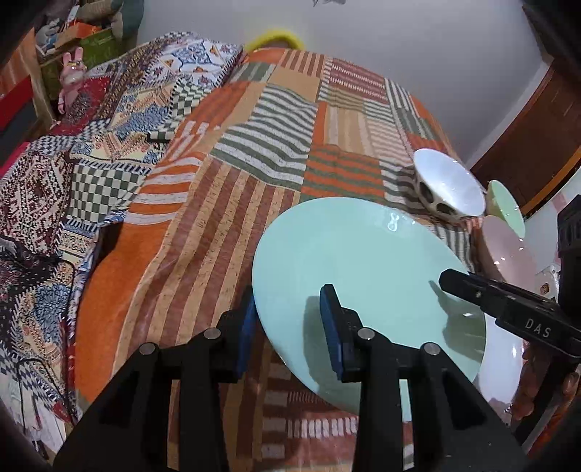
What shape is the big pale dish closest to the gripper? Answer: It is oval.
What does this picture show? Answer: A black robotic gripper is reaching toward a pale green dish on a striped, patterned cloth, with several bowls or cups off to the right.
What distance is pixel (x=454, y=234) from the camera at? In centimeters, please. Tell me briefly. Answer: It's about 25.9 cm away.
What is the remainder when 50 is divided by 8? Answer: The remainder is 2.
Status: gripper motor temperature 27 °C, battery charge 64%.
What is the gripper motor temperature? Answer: The gripper motor temperature is 27 °C.
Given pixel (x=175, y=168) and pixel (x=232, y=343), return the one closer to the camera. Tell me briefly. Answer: It's pixel (x=232, y=343).
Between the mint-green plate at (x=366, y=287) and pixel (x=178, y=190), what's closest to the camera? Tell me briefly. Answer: That would be the mint-green plate at (x=366, y=287).
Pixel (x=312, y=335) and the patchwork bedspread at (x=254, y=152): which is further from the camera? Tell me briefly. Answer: The patchwork bedspread at (x=254, y=152) is the farther one.
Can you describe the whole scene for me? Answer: A surface is covered with a patchwork cloth in stripes and prints of orange, brown, grey and other colours. A pale green dish lies near black gripper fingers, and several white, pink and green bowls or cups sit along the right side. A black camera with Canon lettering also comes in from the right edge, with a grey wall behind.
